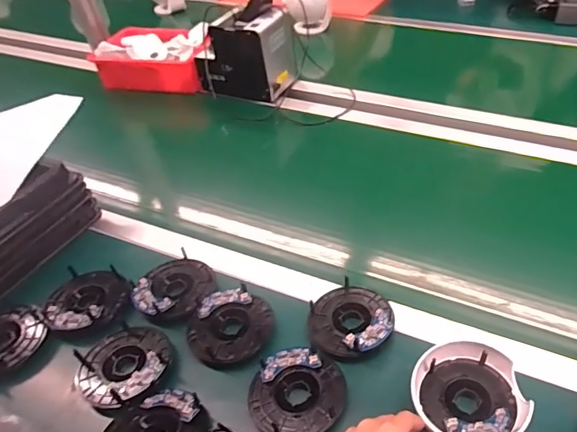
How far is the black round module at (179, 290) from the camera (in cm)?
57.9
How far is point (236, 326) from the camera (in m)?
0.53
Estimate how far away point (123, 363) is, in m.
0.49
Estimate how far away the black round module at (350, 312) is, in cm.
53.9
